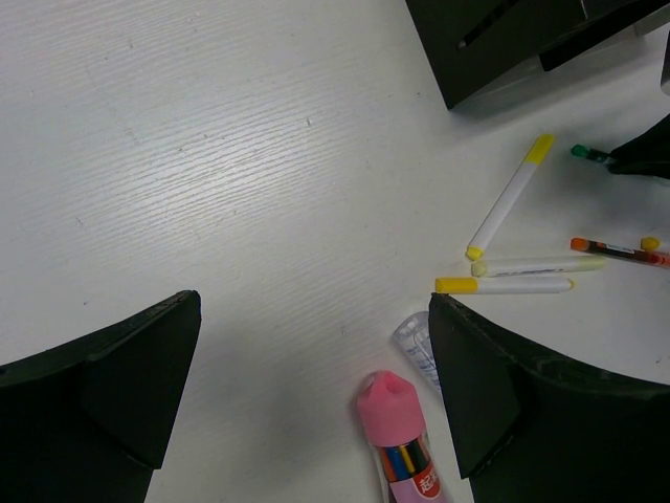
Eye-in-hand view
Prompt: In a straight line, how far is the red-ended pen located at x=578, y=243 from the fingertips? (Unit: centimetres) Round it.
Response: 29 cm

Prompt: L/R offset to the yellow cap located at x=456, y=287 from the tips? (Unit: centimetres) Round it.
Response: 10 cm right

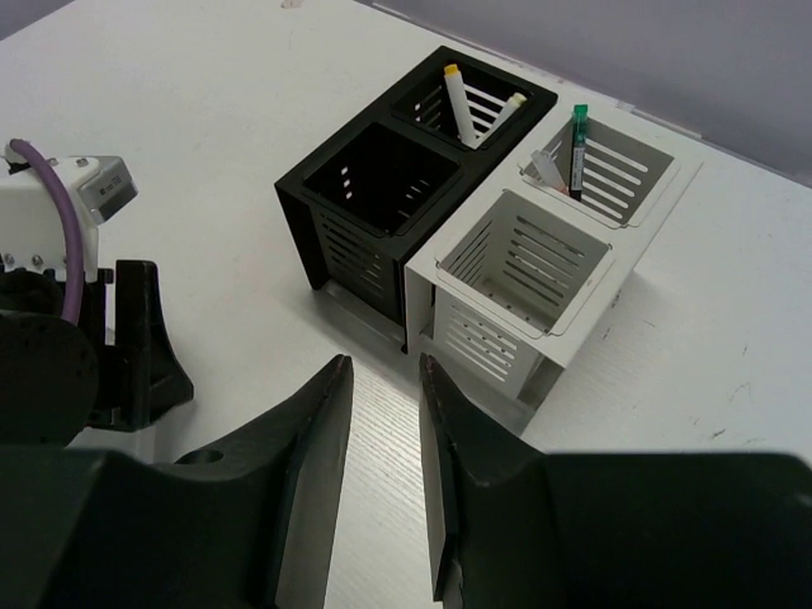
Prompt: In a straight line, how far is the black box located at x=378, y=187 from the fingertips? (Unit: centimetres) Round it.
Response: 28 cm

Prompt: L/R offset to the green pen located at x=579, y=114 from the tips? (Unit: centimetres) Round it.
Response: 12 cm right

